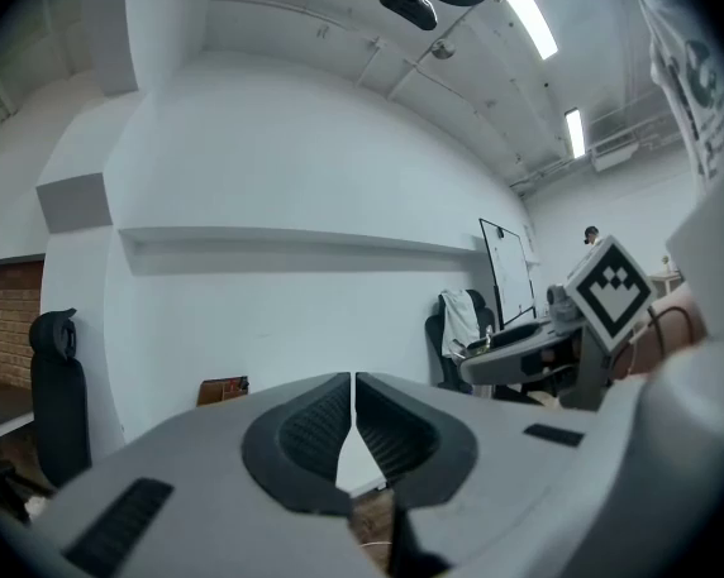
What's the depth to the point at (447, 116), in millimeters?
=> 1698 millimeters
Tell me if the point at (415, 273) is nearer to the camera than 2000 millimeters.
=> yep
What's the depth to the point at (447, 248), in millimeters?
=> 1390 millimeters
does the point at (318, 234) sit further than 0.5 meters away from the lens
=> yep
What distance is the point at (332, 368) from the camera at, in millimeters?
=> 920 millimeters
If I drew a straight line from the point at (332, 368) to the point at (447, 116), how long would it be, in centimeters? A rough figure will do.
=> 284 centimeters
